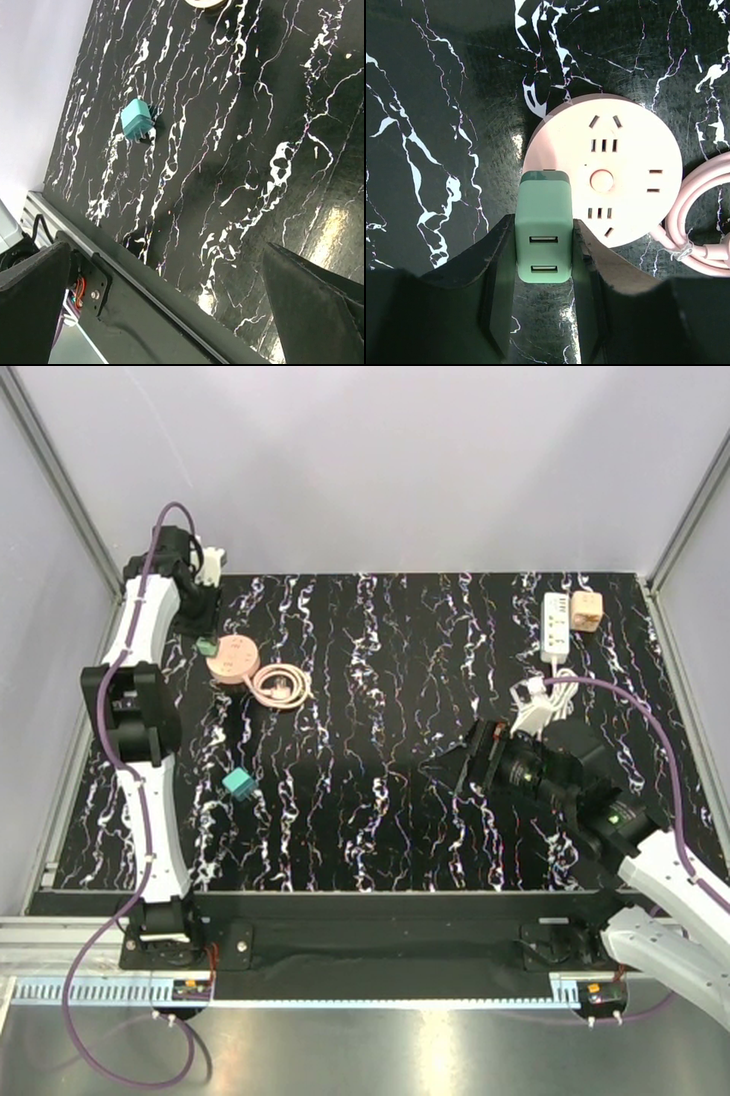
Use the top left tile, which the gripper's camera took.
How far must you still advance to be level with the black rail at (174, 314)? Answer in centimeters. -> 8.8 cm
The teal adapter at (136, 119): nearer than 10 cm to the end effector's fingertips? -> no
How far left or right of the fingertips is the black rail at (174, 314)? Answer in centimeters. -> right by 0.9 cm
